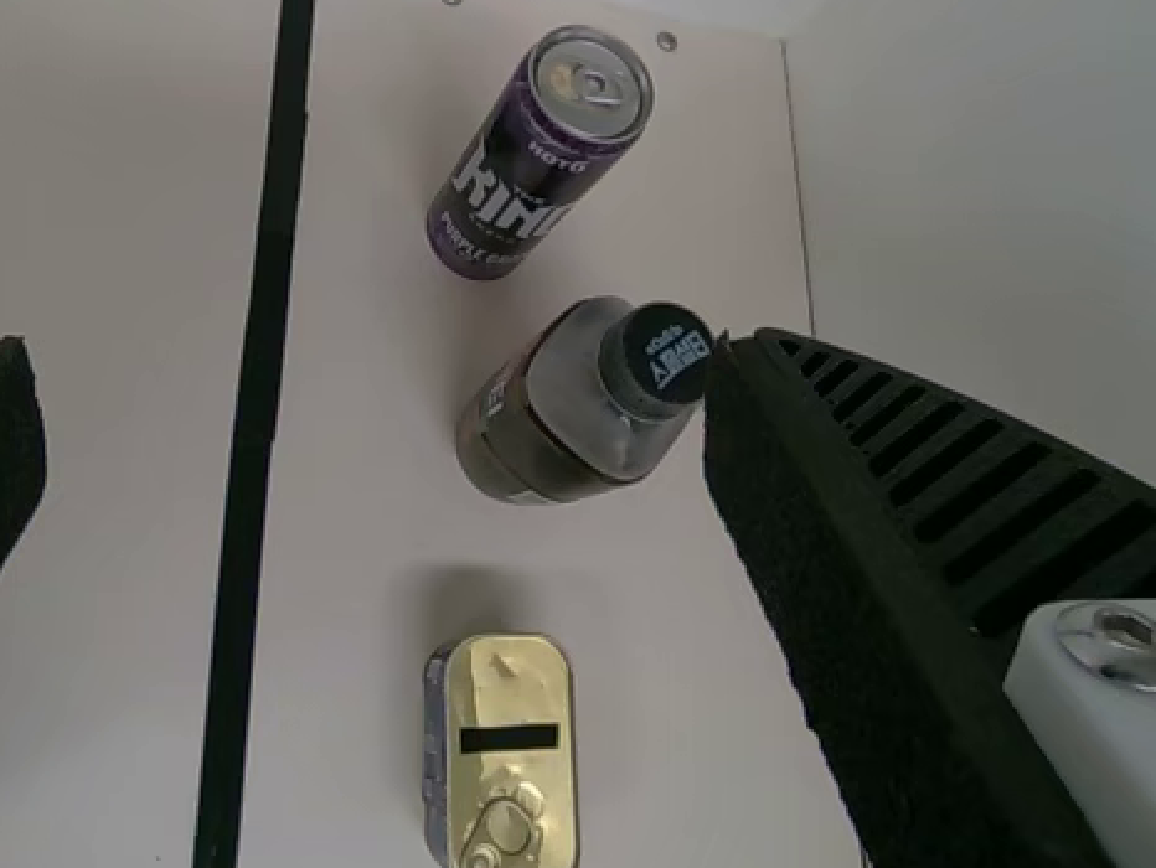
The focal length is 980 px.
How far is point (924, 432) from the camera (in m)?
0.090
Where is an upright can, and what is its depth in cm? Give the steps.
Location: (537, 159)
Opposite edges: (489, 111), (581, 198)
Size in pixels = √((581 − 489)² + (198 − 111)²) = 127 px
Actual size ≈ 5.4 cm
Depth = focal length × actual size / size in pixels = 980 × 5.4 / 127 = 41.7 cm
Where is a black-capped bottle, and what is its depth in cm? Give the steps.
Location: (571, 415)
Opposite edges: (533, 342), (652, 472)
Size in pixels = √((652 − 533)² + (472 − 342)²) = 176 px
Actual size ≈ 6.8 cm
Depth = focal length × actual size / size in pixels = 980 × 6.8 / 176 = 37.9 cm
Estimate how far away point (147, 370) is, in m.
0.455
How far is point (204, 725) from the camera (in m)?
0.413
